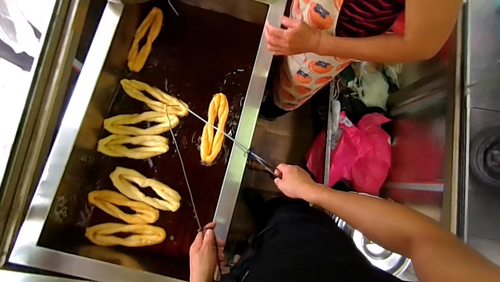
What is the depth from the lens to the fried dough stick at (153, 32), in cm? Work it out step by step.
Opposite edges: (159, 8), (130, 70)
Actual span across the view ≈ 26.7 cm
Span in pixels = sqrt((159 - 130)^2 + (70 - 8)^2) = 68 px
Focal length ≈ 250 px
Depth = focal length * actual span / span in pixels = 250 * 26.7 / 68 = 98.2 cm
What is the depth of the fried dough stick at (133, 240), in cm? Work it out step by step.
Opposite edges: (85, 233), (166, 236)
Actual span across the view ≈ 28.1 cm
Span in pixels = sqrt((166 - 85)^2 + (236 - 233)^2) = 81 px
Depth = focal length * actual span / span in pixels = 250 * 28.1 / 81 = 86.7 cm
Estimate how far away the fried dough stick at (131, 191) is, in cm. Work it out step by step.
Opposite edges: (110, 174), (180, 206)
Actual span across the view ≈ 27.1 cm
Span in pixels = sqrt((180 - 110)^2 + (206 - 174)^2) = 77 px
Depth = focal length * actual span / span in pixels = 250 * 27.1 / 77 = 88.0 cm
